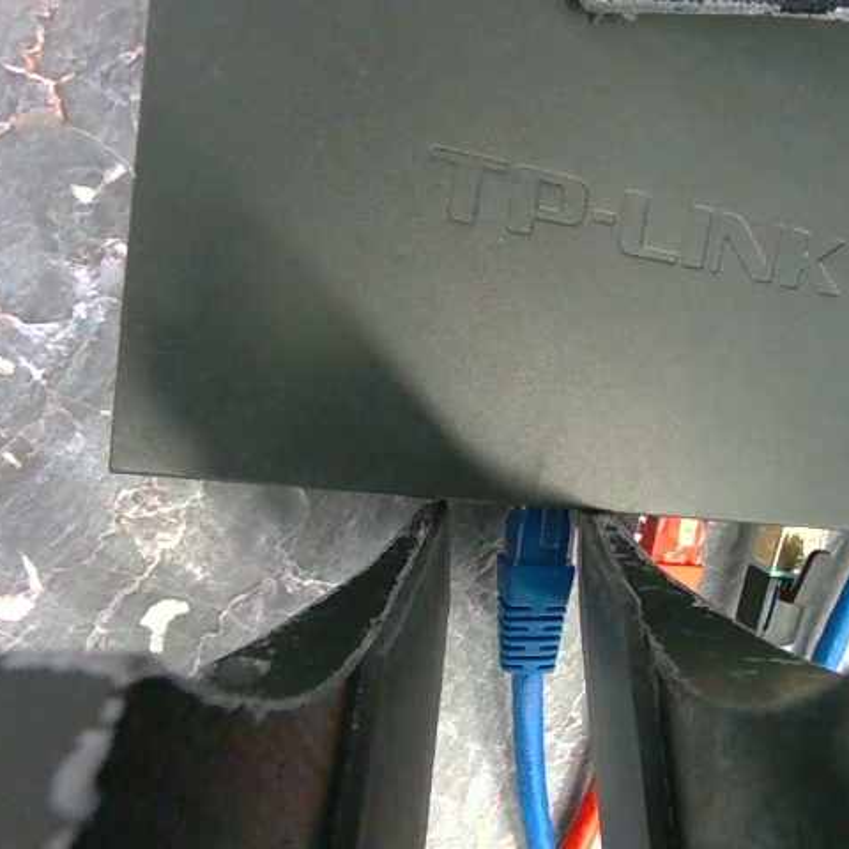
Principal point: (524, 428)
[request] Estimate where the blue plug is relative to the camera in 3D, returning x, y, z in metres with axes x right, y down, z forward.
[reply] [0.002, 0.030, 0.141]
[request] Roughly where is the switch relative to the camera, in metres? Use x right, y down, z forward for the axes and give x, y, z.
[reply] [0.008, -0.026, 0.123]
